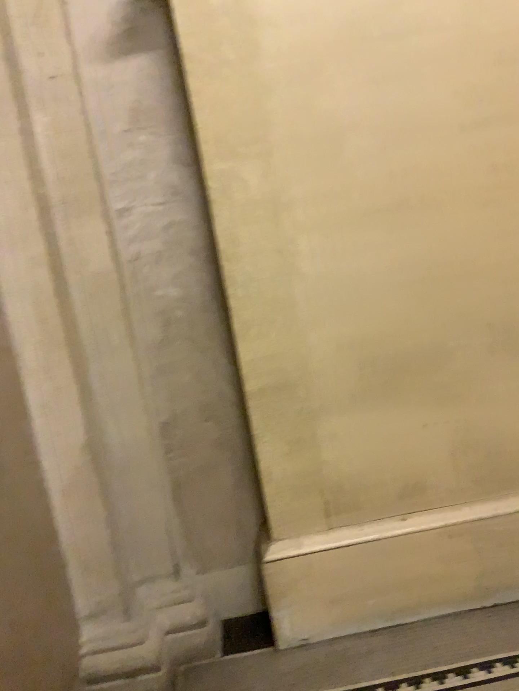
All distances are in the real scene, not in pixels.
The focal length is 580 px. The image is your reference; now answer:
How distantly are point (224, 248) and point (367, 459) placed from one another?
96cm

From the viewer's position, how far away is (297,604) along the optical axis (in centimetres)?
216

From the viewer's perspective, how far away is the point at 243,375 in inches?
82.9

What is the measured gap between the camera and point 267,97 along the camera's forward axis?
2.02m

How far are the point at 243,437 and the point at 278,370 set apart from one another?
0.34m

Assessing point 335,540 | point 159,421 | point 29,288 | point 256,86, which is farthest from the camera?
point 159,421

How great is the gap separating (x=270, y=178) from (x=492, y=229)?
84 cm

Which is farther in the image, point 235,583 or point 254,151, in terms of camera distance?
point 235,583

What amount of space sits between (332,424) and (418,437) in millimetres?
340

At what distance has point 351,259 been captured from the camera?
2.10m

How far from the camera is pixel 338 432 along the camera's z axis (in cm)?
217

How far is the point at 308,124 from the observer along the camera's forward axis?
6.70 feet

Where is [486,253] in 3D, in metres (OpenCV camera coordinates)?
(0.85, -0.31, 2.14)

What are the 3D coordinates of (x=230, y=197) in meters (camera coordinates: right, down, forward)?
(-0.10, -0.50, 2.04)

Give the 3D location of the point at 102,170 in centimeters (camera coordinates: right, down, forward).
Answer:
(-60, -65, 223)

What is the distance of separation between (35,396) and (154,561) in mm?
858

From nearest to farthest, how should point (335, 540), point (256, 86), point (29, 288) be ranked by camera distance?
point (29, 288) < point (256, 86) < point (335, 540)

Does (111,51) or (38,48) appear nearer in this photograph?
(38,48)

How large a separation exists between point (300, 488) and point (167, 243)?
42.6 inches

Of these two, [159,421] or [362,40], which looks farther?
[159,421]

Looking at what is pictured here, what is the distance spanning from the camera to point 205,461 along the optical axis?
7.81ft

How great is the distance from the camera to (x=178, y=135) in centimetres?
224

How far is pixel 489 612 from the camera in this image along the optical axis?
7.16 feet
